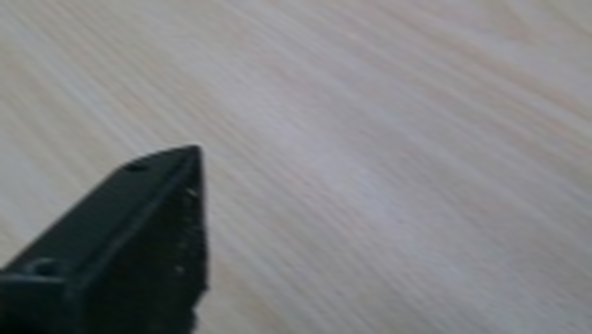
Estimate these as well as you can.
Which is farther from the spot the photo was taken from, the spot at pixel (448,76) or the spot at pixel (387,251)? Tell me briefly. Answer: The farther one is the spot at pixel (448,76).
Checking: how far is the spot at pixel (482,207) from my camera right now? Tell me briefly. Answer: That's 14.8 centimeters.
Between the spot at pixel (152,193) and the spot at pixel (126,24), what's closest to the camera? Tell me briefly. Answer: The spot at pixel (152,193) is closer to the camera.
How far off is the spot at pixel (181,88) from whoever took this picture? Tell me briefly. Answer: Approximately 17.6 centimeters.
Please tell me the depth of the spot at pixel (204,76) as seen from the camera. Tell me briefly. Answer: Looks like 17.7 centimeters.
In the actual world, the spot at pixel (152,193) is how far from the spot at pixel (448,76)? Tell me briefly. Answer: Best guess: 10.8 centimeters.
